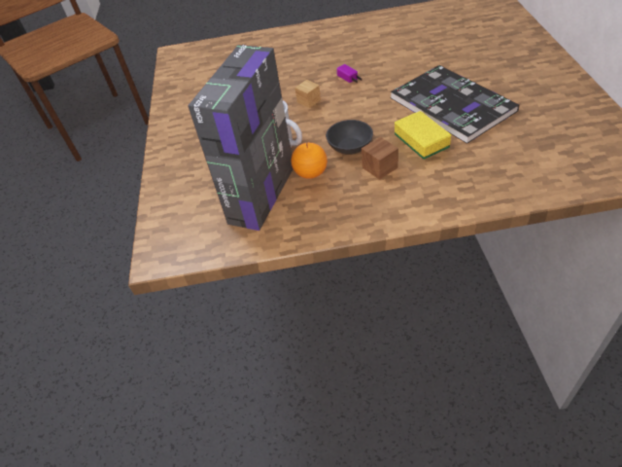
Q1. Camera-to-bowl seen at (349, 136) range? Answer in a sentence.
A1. The camera sees the bowl seen at (349, 136) at a depth of 978 mm.

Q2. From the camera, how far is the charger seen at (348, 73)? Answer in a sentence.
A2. The distance between the lens and the charger seen at (348, 73) is 1098 mm.

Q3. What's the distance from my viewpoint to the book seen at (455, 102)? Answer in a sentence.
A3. The distance from the camera to the book seen at (455, 102) is 998 mm.

